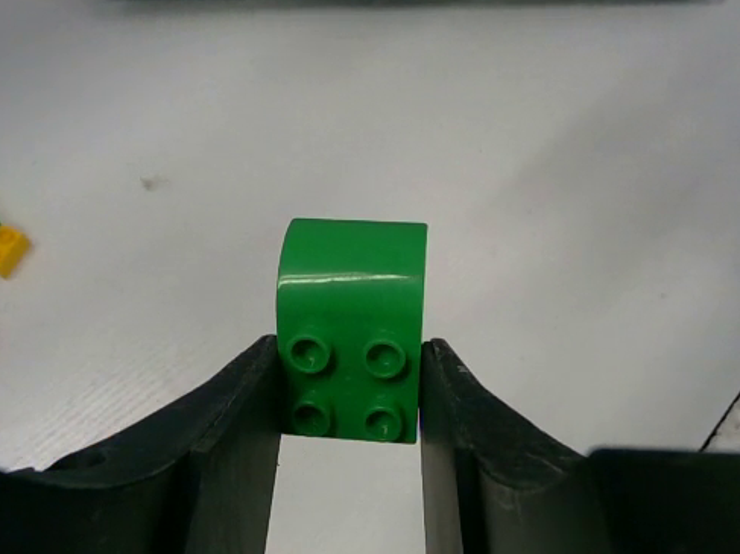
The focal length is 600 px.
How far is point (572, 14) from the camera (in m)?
0.587
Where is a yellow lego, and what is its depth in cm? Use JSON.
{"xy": [5, 248], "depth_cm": 40.4}
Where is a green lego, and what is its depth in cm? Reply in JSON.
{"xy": [350, 275], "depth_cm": 12.4}
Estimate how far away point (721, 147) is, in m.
0.557
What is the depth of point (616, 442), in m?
0.441
